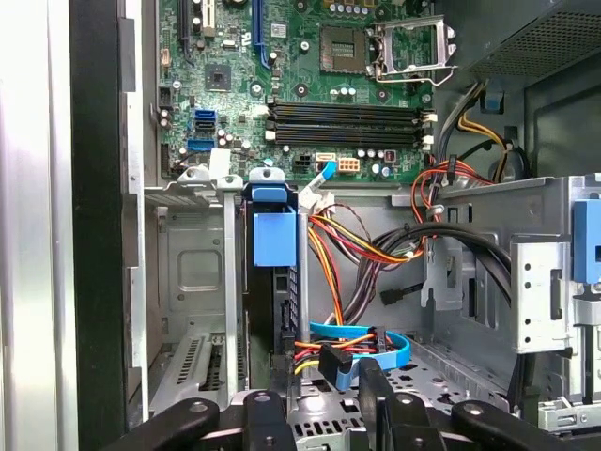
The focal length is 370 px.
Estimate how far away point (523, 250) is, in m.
0.200
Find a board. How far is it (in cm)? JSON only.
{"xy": [295, 25], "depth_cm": 32.5}
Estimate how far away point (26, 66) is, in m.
0.306
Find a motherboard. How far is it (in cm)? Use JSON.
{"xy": [268, 85], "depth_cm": 32.2}
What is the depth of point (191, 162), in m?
0.309
